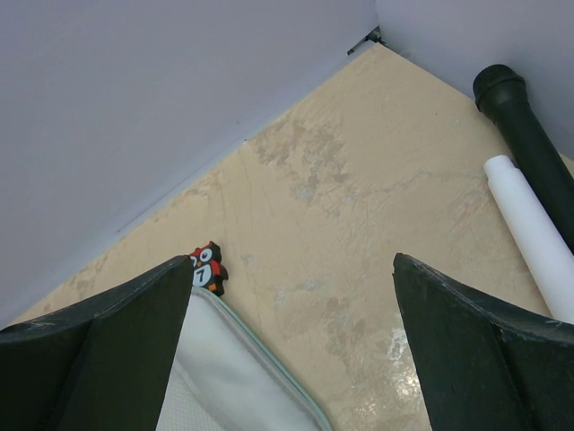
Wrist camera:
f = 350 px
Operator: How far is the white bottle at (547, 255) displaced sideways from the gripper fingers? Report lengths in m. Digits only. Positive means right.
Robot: +0.209
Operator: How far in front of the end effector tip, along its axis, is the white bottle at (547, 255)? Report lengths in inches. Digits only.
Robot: 3.1
